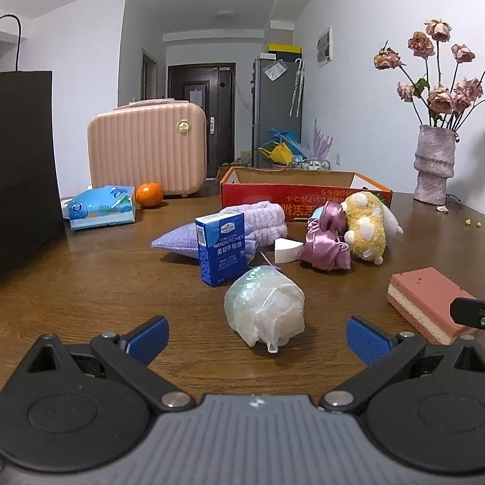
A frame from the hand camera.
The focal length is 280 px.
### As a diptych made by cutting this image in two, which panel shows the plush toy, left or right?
right

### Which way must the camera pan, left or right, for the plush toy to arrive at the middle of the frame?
right

